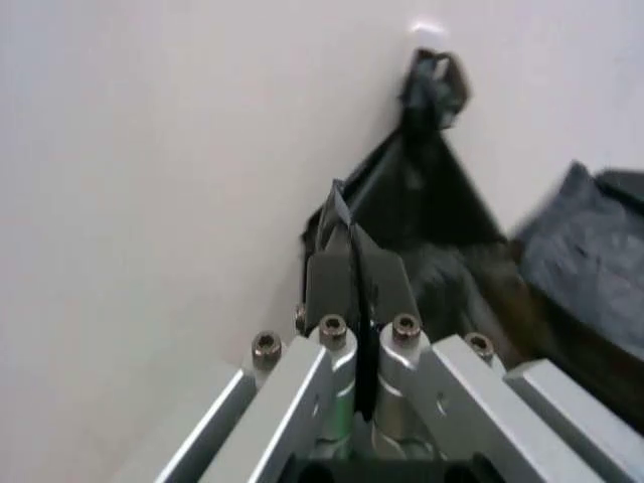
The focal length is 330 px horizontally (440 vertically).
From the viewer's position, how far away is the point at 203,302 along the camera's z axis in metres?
0.399

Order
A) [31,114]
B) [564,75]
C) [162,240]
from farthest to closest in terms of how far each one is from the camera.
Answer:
[564,75]
[162,240]
[31,114]

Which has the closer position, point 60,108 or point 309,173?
point 60,108

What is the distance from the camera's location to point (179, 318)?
1.291 feet

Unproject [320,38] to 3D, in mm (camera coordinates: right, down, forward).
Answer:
(-3, -169, 353)

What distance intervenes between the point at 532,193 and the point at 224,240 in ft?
1.683

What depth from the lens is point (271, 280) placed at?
42.4cm

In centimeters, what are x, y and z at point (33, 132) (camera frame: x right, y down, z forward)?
(-26.1, -7.6, 28.7)

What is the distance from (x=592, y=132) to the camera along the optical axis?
22.19 inches

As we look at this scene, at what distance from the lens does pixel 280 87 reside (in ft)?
1.160

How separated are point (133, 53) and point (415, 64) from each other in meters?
0.314

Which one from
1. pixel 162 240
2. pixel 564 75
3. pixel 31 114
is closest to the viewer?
pixel 31 114

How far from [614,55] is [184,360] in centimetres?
74.3

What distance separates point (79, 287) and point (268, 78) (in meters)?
0.261

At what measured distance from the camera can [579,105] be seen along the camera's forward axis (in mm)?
531

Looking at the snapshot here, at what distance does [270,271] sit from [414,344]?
343 mm

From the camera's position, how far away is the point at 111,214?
1.085 ft

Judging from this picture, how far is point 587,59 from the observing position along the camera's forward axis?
50.6 centimetres

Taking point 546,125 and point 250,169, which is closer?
point 250,169

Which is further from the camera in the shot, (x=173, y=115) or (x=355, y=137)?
(x=355, y=137)

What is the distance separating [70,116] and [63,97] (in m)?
0.013

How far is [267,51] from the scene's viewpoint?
33.8 cm

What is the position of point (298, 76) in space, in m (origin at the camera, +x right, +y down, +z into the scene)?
(-0.027, -0.139, 0.357)
